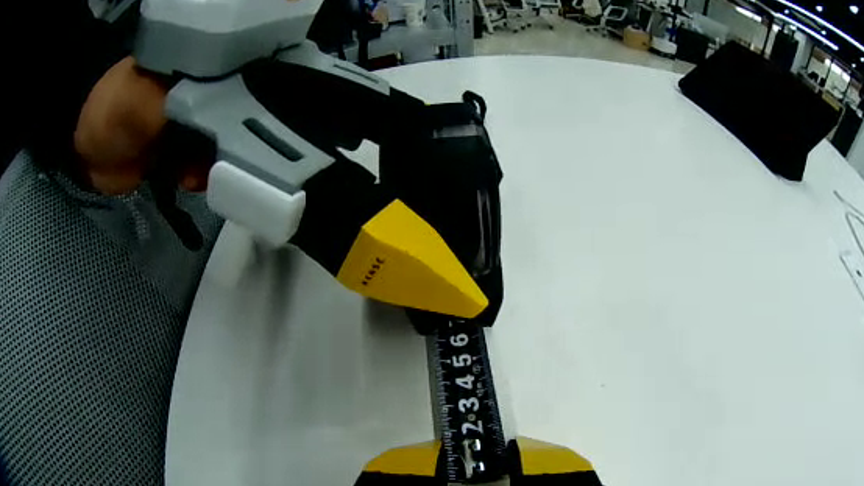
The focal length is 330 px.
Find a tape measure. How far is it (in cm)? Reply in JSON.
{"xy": [463, 394], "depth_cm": 12.2}
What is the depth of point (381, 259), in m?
0.097
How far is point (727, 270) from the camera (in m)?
0.170
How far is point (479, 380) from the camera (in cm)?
12.5
